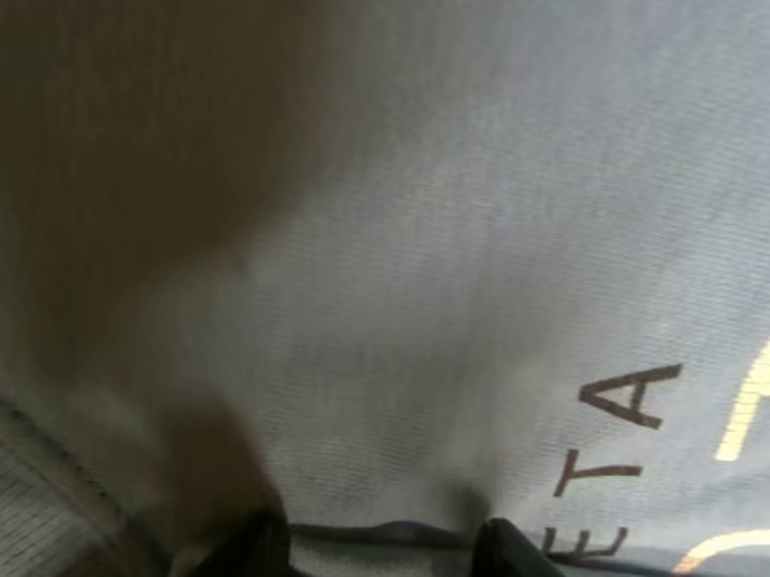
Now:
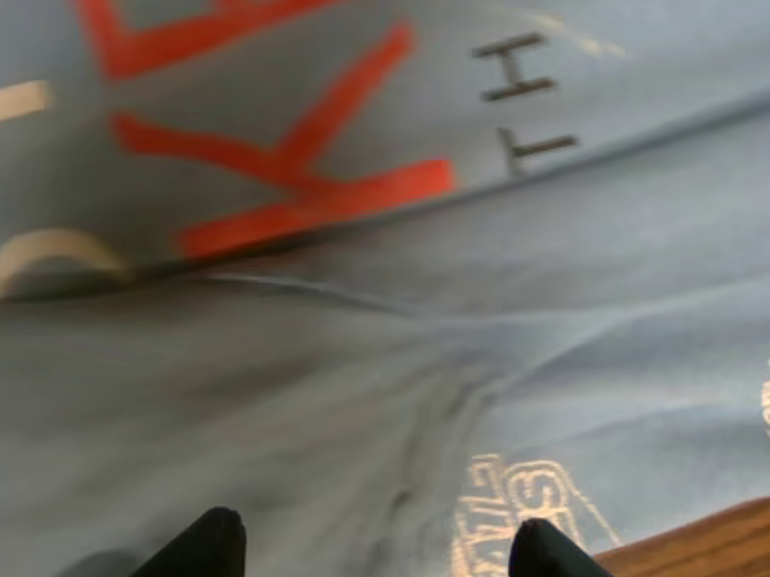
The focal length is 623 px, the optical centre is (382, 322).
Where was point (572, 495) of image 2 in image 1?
out of view
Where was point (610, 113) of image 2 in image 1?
out of view
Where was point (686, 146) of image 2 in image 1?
out of view
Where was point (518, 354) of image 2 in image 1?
out of view
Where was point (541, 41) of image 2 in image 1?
out of view
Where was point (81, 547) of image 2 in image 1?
out of view
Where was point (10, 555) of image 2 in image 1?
out of view
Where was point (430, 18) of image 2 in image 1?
out of view
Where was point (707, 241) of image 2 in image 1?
out of view
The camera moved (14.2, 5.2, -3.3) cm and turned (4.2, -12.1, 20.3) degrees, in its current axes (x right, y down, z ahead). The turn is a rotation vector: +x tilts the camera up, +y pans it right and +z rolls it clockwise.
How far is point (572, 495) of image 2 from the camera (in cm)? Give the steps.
Same point in image 1: out of view, so can't triangulate
Depth ≈ 16.9 cm
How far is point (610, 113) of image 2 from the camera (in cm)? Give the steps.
Same point in image 1: out of view, so can't triangulate
Depth ≈ 13.1 cm
